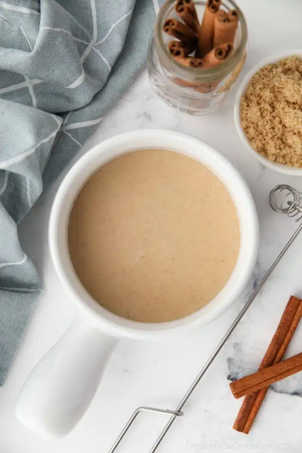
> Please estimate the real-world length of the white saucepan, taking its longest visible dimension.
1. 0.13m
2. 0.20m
2
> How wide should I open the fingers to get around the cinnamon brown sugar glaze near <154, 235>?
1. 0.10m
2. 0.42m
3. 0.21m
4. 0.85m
1
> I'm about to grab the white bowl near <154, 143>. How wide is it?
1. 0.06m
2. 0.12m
2
